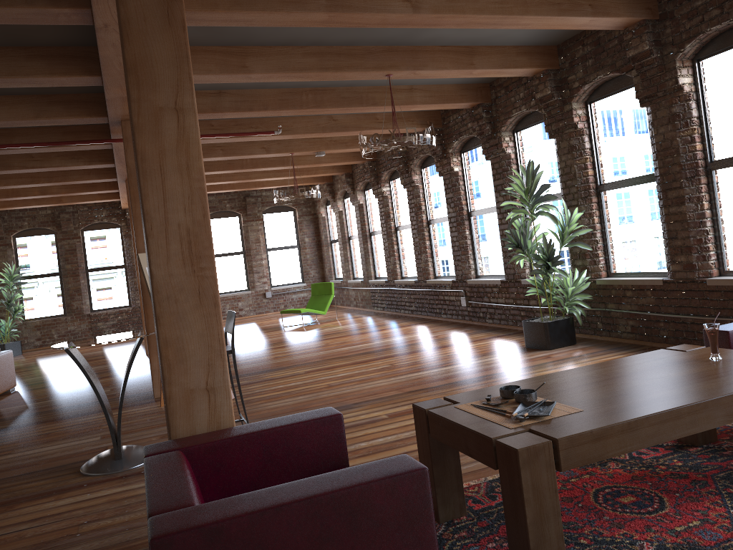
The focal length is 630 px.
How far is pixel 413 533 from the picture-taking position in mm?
2008

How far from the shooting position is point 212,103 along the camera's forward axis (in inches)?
289

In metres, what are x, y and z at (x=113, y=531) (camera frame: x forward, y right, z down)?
(3.37, -1.34, 1.52)

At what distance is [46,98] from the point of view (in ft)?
22.1

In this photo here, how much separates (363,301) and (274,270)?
3.51m

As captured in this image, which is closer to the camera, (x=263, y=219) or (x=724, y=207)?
(x=724, y=207)

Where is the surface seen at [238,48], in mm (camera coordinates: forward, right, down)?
(5988, -1213, -1863)

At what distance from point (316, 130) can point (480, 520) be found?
7.13 metres

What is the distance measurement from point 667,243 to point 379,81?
150 inches

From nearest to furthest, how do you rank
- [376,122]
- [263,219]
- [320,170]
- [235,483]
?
[235,483], [376,122], [320,170], [263,219]

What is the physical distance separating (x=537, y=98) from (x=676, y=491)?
210 inches

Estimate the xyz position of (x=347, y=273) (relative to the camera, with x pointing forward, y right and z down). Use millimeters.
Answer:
(15478, -463, 689)

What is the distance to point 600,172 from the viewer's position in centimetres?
716

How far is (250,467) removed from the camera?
8.91ft

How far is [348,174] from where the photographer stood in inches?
556

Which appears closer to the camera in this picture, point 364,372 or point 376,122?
point 364,372

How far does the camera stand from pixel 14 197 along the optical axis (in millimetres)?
11793

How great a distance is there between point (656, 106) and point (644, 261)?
63.9 inches

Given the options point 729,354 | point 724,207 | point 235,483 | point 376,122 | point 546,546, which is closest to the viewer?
point 546,546

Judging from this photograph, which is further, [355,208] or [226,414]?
[355,208]

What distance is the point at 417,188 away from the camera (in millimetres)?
11324

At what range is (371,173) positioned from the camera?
41.8 ft

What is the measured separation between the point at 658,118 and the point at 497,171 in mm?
2889
